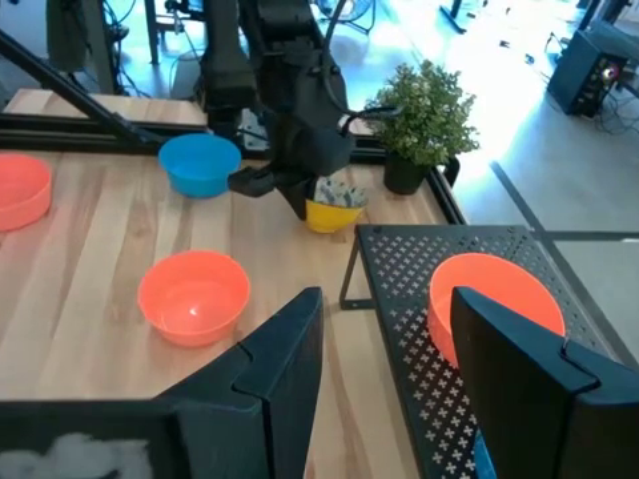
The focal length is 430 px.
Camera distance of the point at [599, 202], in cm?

Maybe 248.3 cm.

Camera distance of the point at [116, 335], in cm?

Maybe 49.7 cm.

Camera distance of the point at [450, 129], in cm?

Maybe 62.3 cm.

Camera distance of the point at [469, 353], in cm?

Maybe 9.1 cm.

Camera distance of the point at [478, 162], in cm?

Maybe 260.8 cm.

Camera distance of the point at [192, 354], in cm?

Maybe 49.2 cm.

